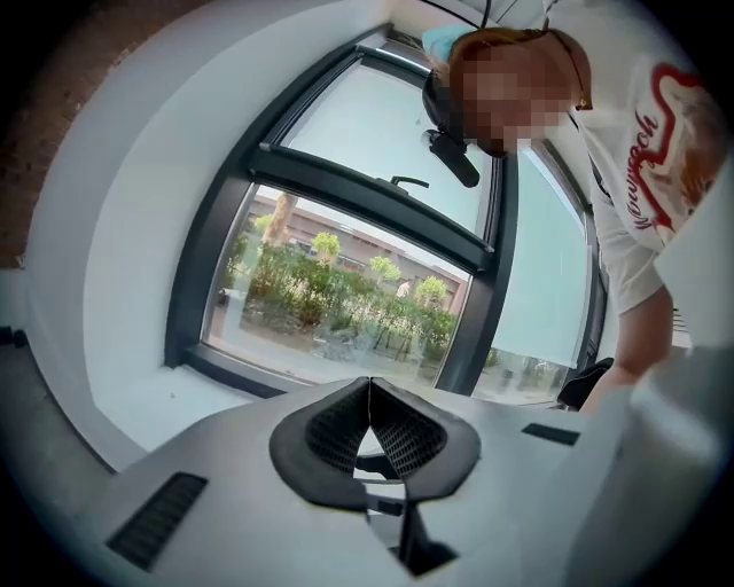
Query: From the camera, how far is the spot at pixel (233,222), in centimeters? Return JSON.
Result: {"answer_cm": 44.0}
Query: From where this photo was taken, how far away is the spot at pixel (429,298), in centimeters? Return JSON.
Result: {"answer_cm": 59.6}
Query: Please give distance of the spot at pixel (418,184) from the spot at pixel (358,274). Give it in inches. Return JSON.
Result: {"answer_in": 14.1}
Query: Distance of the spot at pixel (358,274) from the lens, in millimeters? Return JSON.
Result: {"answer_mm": 546}
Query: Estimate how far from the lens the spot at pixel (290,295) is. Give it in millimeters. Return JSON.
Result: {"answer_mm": 512}
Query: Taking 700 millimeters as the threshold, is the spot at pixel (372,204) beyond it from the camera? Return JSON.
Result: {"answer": false}
